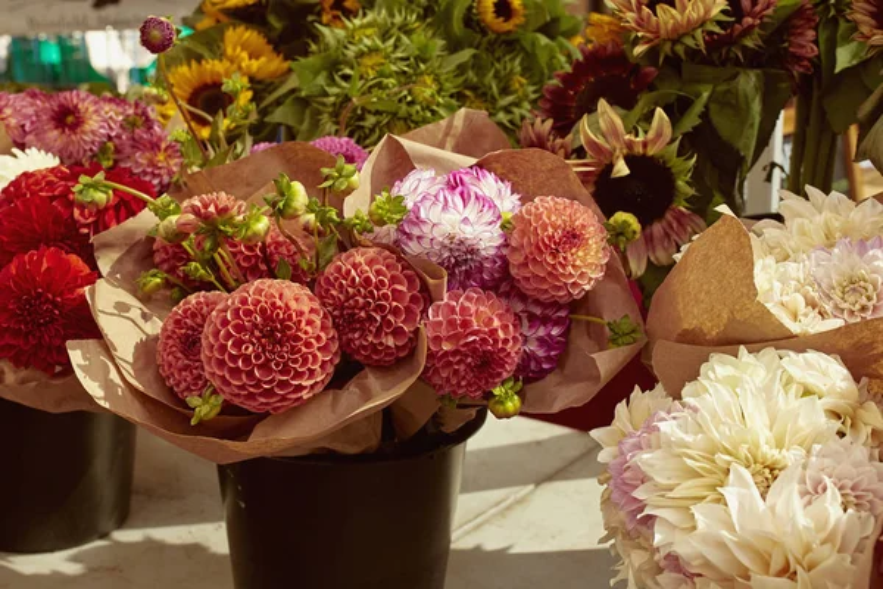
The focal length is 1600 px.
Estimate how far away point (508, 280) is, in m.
1.198
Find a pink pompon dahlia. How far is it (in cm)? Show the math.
Pixel: (270, 346)
Endpoints: (206, 374), (330, 320)
Span in pixels = sqrt((330 - 206)**2 + (374 - 320)**2) = 135 px
Physical span ~ 9.5 cm
Distance = focal length * physical span / span in pixels = 1600 * 9.5 / 135 = 112.6 cm
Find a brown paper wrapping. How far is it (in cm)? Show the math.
Pixel: (527, 183)
Endpoints: (392, 136), (618, 368)
Span in pixels = sqrt((618 - 392)**2 + (368 - 136)**2) = 324 px
Physical span ~ 24.9 cm
Distance = focal length * physical span / span in pixels = 1600 * 24.9 / 324 = 123.0 cm
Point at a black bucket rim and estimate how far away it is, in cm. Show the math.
Pixel: (395, 455)
Endpoints: (262, 458), (486, 420)
Span in pixels = sqrt((486 - 262)**2 + (458 - 420)**2) = 227 px
Physical span ~ 18.1 cm
Distance = focal length * physical span / span in pixels = 1600 * 18.1 / 227 = 127.6 cm
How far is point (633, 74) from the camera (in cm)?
148.9
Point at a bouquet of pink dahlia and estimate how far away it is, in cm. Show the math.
Pixel: (255, 314)
Endpoints: (93, 311), (426, 311)
Span in pixels = 426 - 93 = 333 px
Physical span ~ 24.3 cm
Distance = focal length * physical span / span in pixels = 1600 * 24.3 / 333 = 116.8 cm
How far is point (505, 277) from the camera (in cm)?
119.8
